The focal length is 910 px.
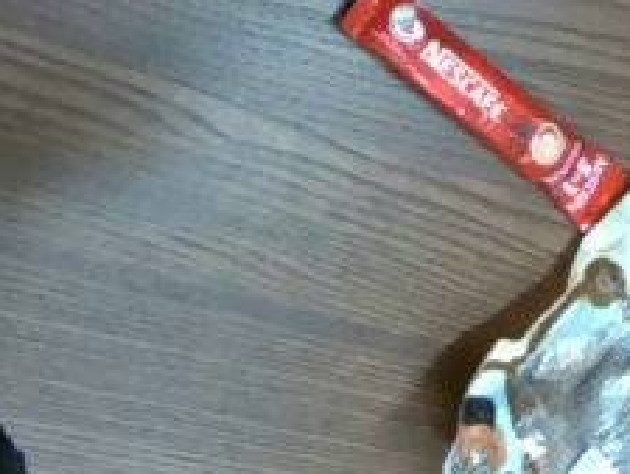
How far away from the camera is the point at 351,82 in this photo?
371 millimetres

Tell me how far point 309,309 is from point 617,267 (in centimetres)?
14.3

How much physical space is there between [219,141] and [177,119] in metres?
0.018

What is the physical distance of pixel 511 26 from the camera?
15.09 inches

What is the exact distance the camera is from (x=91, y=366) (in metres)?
0.370

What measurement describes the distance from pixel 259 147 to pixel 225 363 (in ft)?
0.288

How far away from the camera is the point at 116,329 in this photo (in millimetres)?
369

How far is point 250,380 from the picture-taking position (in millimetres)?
388

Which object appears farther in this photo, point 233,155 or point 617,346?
point 617,346

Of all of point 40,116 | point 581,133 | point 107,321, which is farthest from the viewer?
point 581,133

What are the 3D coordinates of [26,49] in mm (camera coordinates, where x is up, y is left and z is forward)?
(67, 99, 338)

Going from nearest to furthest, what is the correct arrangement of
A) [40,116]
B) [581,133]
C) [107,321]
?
[40,116]
[107,321]
[581,133]

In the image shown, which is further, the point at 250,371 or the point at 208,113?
the point at 250,371

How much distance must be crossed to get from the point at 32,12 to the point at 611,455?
306 millimetres

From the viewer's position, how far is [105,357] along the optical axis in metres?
0.370

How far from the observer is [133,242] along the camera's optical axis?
36.3 cm

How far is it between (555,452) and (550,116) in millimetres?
151

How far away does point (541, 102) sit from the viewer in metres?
0.394

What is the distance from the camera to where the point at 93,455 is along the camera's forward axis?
378mm

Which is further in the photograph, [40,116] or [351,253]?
[351,253]

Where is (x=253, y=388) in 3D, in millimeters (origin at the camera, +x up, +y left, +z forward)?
(-61, 23, 389)

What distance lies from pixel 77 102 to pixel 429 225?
14.9 centimetres

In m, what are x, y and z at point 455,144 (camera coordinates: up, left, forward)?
(0.040, -0.061, 0.389)
